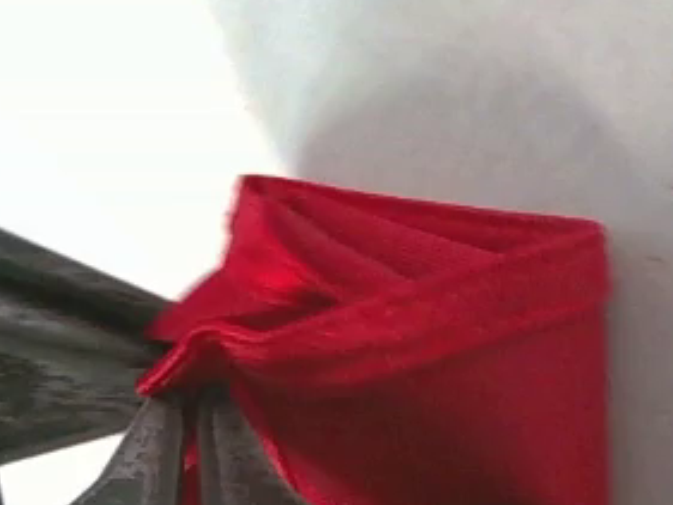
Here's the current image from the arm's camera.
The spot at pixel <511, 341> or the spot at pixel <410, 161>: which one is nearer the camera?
The spot at pixel <511, 341>
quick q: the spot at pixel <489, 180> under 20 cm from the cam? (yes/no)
Yes
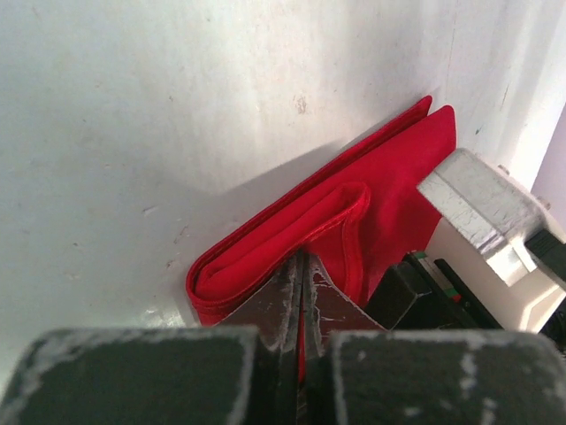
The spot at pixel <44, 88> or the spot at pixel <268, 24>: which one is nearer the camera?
The spot at pixel <44, 88>
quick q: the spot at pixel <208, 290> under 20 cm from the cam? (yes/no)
Yes
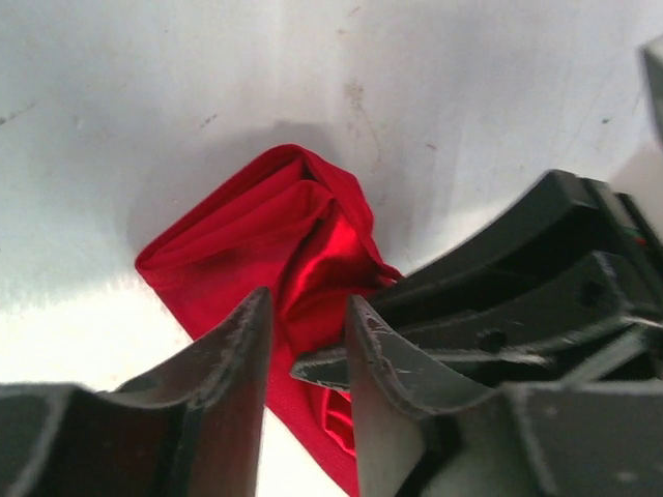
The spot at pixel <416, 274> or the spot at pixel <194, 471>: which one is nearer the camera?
The spot at pixel <194, 471>
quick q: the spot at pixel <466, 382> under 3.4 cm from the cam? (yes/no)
No
